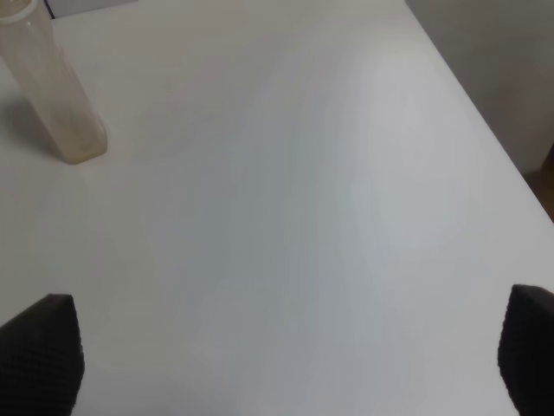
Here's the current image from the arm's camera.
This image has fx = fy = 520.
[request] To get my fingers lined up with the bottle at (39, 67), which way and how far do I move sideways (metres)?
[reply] 0.188 metres left
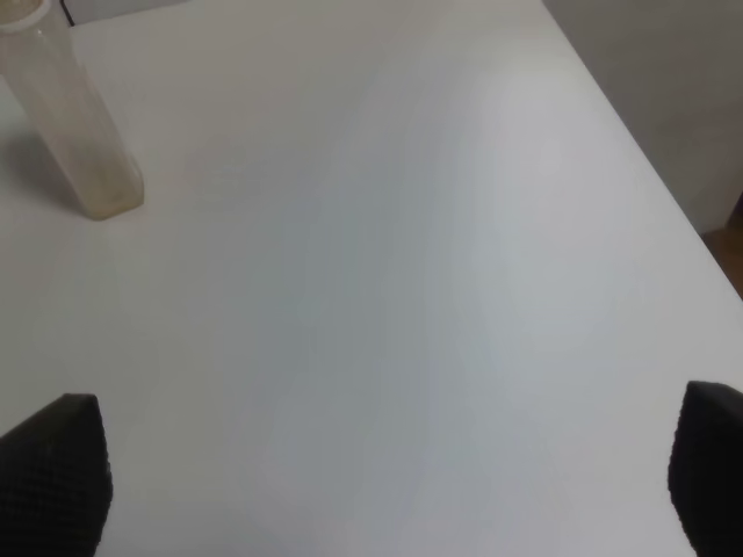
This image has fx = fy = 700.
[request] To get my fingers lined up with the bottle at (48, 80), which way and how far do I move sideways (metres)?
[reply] 0.188 metres left
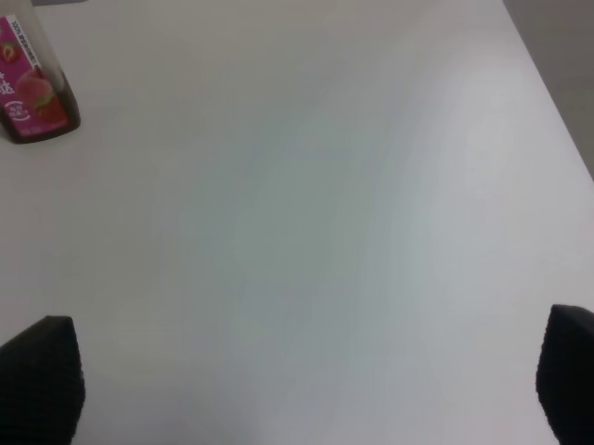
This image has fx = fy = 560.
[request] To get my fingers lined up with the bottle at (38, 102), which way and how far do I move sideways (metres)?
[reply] 0.207 metres left
